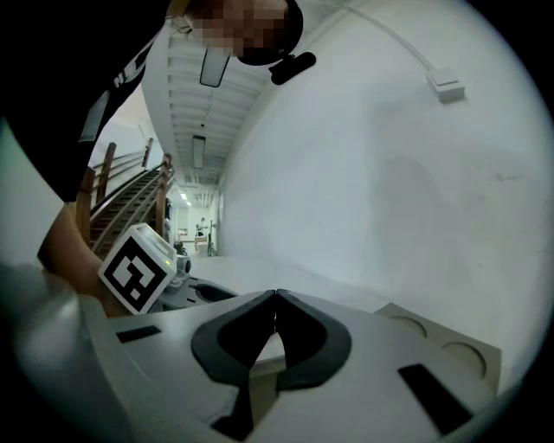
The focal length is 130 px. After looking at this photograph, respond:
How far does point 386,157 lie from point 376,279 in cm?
35.7

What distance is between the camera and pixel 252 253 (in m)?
1.123

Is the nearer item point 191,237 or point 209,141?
point 209,141

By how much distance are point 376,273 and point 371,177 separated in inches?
11.29

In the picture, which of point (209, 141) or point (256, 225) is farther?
point (209, 141)

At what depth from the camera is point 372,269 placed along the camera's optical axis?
12.41 inches

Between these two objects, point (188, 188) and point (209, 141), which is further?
point (188, 188)

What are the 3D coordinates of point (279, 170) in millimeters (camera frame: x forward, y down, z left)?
(815, -328, -16)

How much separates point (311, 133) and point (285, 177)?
0.934ft

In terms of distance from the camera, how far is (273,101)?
0.975m

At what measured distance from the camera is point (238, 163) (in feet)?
6.077

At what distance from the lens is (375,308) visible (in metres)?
0.242

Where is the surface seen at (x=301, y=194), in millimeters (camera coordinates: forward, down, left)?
(616, -130, -121)

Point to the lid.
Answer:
[467,359]

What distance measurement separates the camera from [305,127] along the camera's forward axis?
60.0 cm

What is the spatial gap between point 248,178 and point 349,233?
3.949ft

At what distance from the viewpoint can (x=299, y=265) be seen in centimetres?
60.0

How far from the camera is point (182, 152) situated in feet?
8.572
